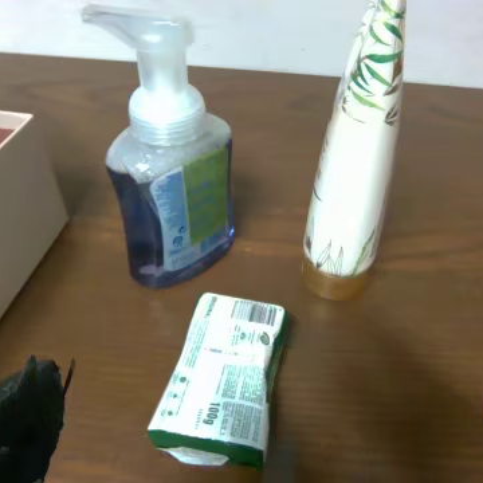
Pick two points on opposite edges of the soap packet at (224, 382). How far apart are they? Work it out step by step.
Physical size ≈ 5.0 cm
Endpoints: (173, 374), (271, 390)
Size in pixels = sqrt((271 - 173)^2 + (390 - 374)^2) = 99 px
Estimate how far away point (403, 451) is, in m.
0.225
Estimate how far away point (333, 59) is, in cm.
56.9
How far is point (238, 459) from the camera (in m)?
0.202
